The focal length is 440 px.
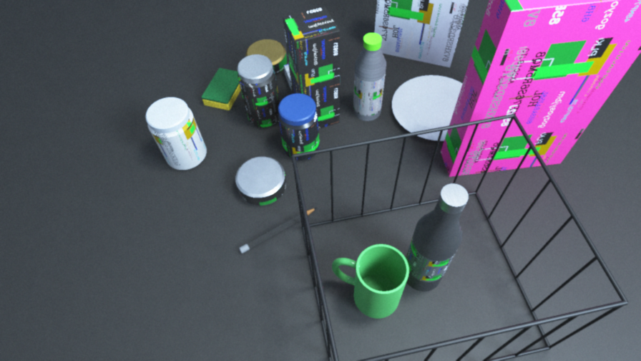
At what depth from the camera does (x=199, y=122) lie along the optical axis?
87.4cm

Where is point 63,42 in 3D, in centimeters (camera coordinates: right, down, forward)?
(-59.6, -31.9, 102.2)

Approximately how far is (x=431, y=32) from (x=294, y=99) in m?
0.339

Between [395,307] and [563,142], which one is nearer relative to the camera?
[395,307]

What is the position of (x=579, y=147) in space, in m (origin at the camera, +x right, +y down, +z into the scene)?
(0.474, -0.061, 0.809)

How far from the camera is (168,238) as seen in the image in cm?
73.4

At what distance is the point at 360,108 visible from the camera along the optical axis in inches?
33.00

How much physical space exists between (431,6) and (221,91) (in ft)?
1.437

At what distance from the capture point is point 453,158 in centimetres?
74.7

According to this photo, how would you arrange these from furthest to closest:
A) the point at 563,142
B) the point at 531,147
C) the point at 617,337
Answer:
1. the point at 563,142
2. the point at 617,337
3. the point at 531,147

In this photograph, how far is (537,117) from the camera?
2.198 ft

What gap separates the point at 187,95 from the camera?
0.915m

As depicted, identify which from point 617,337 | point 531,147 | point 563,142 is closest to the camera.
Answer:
point 531,147

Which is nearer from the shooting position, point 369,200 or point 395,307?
point 395,307

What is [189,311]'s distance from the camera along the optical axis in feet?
2.181

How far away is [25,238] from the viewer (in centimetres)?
74.3

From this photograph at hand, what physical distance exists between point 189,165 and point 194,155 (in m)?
0.022

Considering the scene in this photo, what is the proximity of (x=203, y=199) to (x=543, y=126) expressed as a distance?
0.573 meters

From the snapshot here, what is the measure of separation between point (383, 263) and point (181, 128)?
392 mm

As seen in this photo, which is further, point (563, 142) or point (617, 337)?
point (563, 142)

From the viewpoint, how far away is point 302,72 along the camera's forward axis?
28.43 inches

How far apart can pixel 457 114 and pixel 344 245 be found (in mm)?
277

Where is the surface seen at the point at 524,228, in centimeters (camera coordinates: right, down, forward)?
(33.3, 7.9, 72.2)
